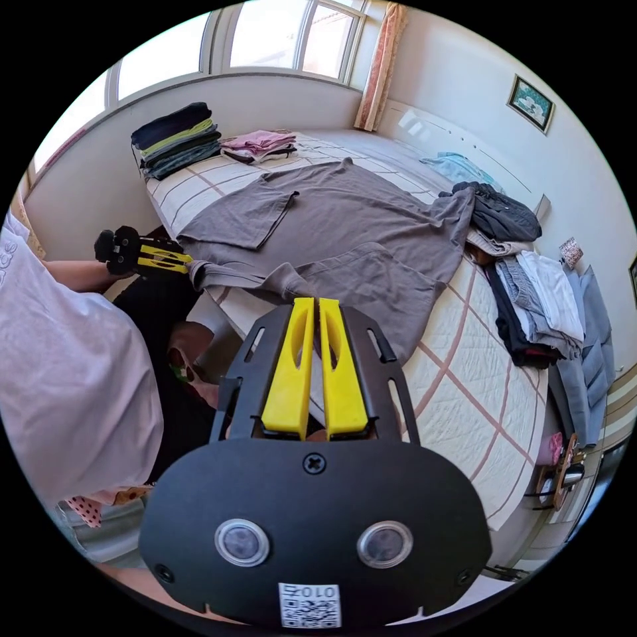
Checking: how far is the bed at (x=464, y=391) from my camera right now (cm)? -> 23.3 centimetres
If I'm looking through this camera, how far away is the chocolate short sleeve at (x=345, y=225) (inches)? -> 13.9 inches
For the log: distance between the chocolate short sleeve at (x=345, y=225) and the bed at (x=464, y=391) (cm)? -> 37.9 centimetres
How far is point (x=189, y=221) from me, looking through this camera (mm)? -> 339 millimetres
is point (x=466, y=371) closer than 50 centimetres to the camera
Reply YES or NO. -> YES
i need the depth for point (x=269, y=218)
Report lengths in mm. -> 325 millimetres
